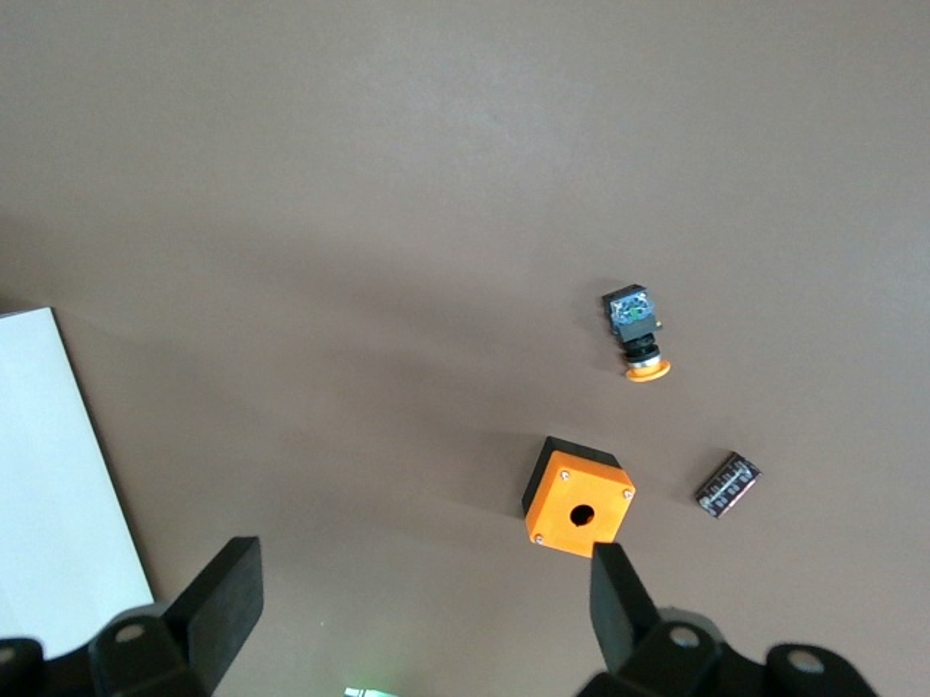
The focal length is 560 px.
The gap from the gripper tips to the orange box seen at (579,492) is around 34.5 centimetres.
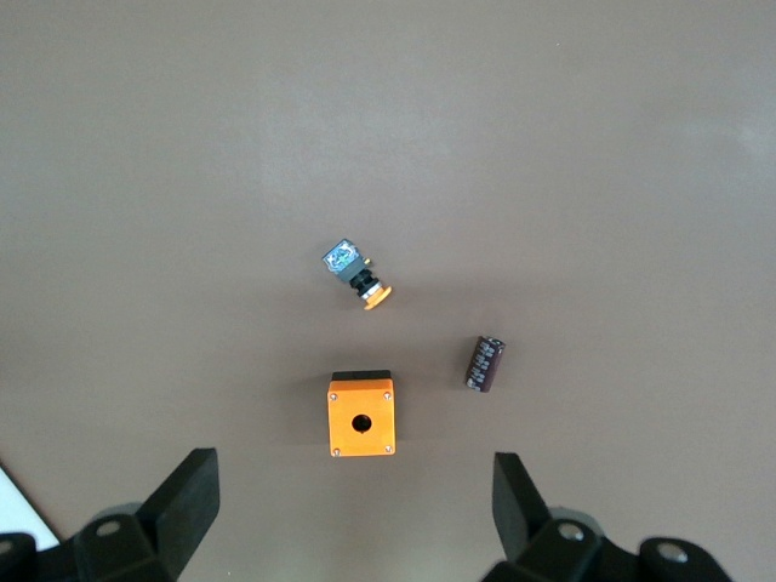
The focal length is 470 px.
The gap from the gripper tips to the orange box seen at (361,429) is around 37.4 centimetres.
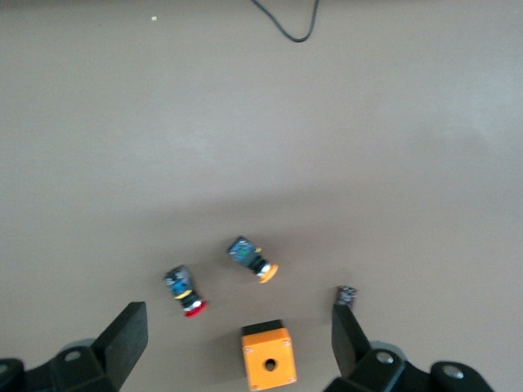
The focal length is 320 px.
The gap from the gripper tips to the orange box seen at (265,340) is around 37.1 centimetres.
